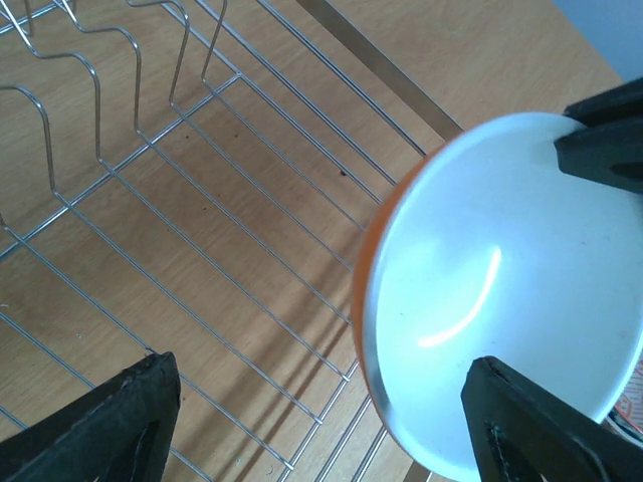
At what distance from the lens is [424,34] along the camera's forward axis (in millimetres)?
410

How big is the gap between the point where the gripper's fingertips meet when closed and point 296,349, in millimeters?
179

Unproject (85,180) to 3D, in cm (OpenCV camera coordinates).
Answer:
(-15.0, -3.7, 25.3)

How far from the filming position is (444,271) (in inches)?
6.32

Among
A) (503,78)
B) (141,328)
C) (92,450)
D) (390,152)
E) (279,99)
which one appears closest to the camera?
(92,450)

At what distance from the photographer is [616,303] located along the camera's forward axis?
0.476 feet

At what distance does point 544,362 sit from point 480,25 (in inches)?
16.86

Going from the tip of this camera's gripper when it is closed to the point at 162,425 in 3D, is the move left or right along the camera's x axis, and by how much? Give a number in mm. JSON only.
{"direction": "left", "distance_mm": 35}

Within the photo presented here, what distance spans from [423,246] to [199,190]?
7.05 inches

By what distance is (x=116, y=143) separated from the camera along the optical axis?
0.873ft

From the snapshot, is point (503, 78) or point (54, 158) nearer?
point (54, 158)

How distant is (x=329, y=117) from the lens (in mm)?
335

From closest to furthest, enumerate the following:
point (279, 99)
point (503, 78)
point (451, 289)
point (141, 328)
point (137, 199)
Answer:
point (451, 289) < point (141, 328) < point (137, 199) < point (279, 99) < point (503, 78)

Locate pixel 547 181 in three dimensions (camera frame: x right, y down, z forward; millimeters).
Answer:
(81, -20, 137)

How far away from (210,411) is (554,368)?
0.619 feet

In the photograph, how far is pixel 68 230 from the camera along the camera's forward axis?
24.1cm

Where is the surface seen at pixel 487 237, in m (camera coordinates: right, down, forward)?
(0.069, 0.000, 0.160)

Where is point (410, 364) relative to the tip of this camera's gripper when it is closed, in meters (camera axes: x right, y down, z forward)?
(0.034, 0.014, 0.053)

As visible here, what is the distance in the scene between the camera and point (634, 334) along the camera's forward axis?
0.466ft

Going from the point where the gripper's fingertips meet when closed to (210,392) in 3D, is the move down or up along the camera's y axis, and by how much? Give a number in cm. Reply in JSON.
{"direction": "down", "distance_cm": 6.2}

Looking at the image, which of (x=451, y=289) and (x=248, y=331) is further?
(x=248, y=331)

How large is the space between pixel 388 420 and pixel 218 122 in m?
0.254

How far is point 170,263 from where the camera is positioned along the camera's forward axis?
10.09 inches

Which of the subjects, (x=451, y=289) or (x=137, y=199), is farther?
(x=137, y=199)

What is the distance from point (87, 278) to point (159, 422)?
0.609ft

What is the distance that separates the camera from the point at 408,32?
1.317 feet
